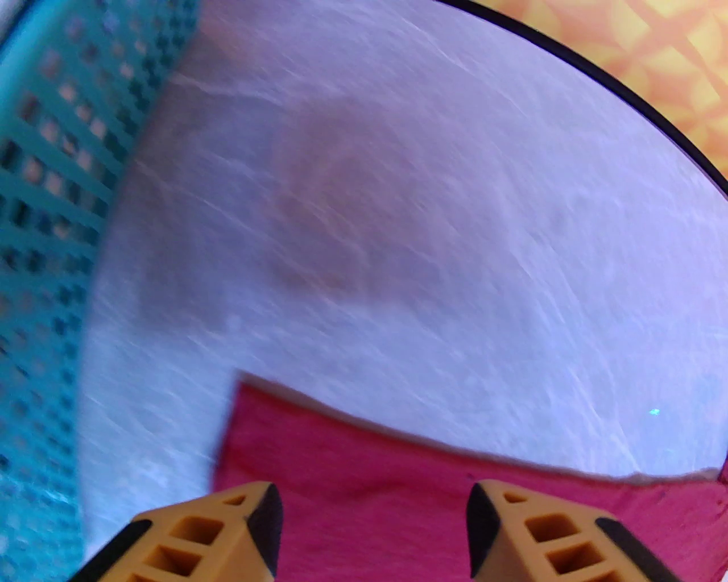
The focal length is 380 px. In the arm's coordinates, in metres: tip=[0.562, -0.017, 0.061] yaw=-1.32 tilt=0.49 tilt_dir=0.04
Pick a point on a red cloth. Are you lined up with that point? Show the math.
Red cloth: pixel (375, 506)
Going straight down, the gripper lands at: (328, 422)
Offset right in the image ≈ 0.020 m
Offset up in the image ≈ -0.040 m
Image right, in the arm's axes = (cos(yaw), sin(yaw)) = (cos(-1.32), sin(-1.32)) = (0.248, -0.969)
Image up, in the arm's axes = (-sin(yaw), cos(yaw)) = (0.969, 0.248)
Move = offset right × image right + offset up × image up = 0.020 × (0.248, -0.969) + (-0.040) × (0.969, 0.248) = (-0.034, -0.029) m
Goal = tip + move = (0.562, -0.017) + (-0.034, -0.029) = (0.528, -0.046) m
Distance to move = √((-0.034)² + (-0.029)²) = 0.045 m
Lined up (within 0.02 m)? 0.045 ≥ 0.02, so no
